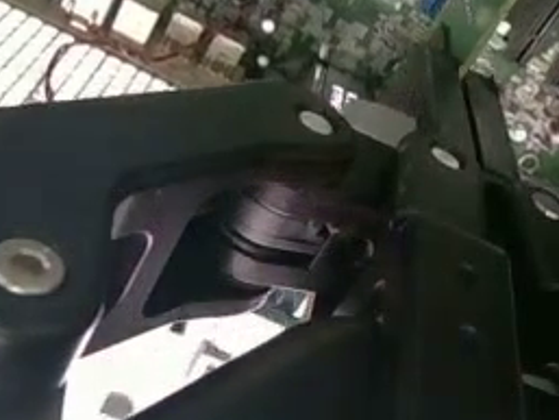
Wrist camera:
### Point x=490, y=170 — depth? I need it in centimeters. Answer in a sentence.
The range from the camera to point x=490, y=170 is 13.4 centimeters.

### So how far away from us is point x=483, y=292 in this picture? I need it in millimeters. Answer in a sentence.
The distance from the camera to point x=483, y=292 is 93 millimeters.

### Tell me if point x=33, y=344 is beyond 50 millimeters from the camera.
yep

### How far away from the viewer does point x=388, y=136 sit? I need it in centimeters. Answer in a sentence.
The camera is separated from point x=388, y=136 by 13.5 centimeters.

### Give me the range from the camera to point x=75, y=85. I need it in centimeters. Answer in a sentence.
Point x=75, y=85 lies at roughly 30.5 centimeters from the camera.

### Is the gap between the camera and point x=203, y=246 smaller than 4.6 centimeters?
nope

